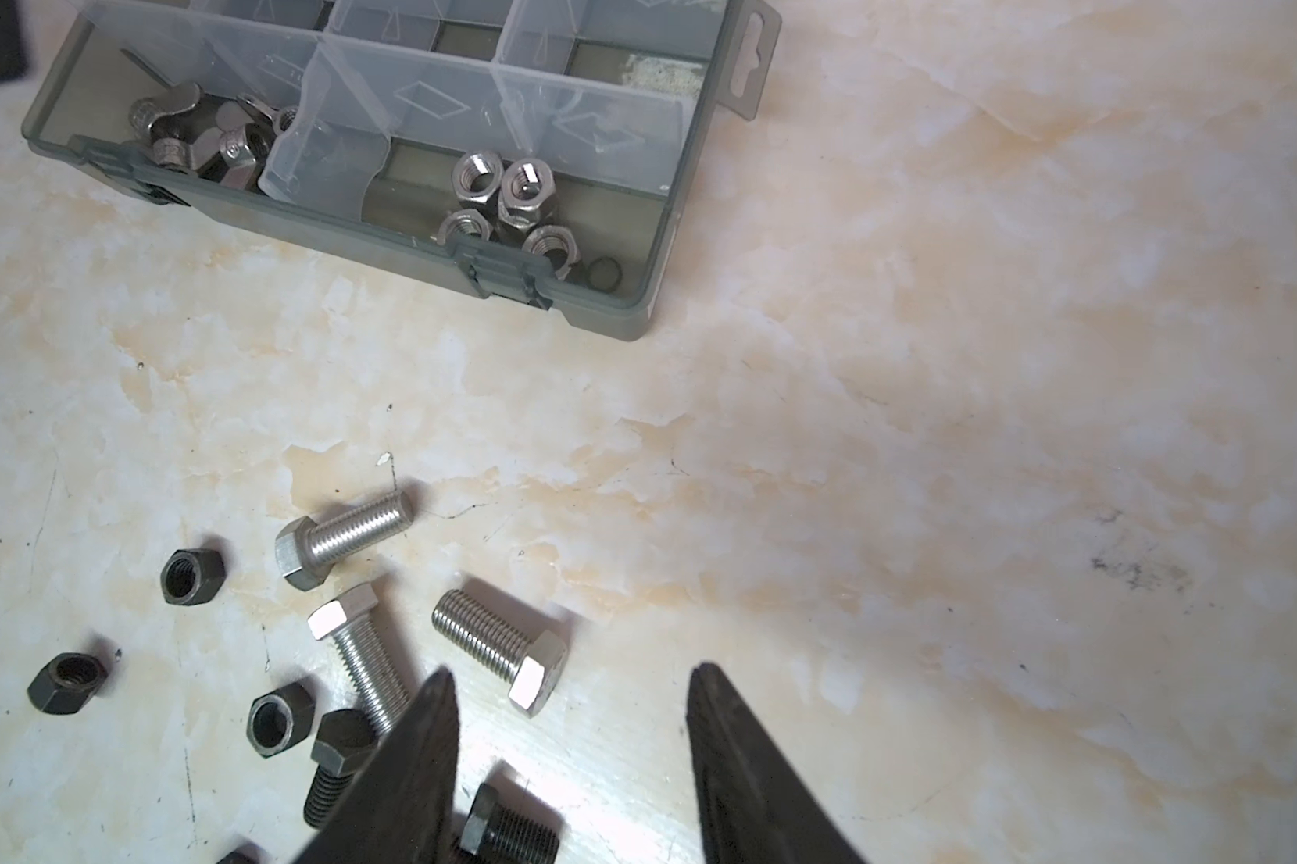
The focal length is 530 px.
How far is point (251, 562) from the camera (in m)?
0.229
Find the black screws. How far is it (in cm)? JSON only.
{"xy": [508, 831], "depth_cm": 17.8}
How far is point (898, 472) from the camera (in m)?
0.188
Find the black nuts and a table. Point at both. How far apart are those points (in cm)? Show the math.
Black nuts: at (191, 576), depth ≈ 23.1 cm
Table: at (980, 519), depth ≈ 18.1 cm
Offset in the image plane ≈ 31.0 cm
Depth offset = 23.1 - 18.1 = 5.0 cm
Straight-line distance = √(offset in the image plane² + depth offset²) = √(31.0² + 5.0²) = 31.4 cm
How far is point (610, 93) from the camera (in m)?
0.175
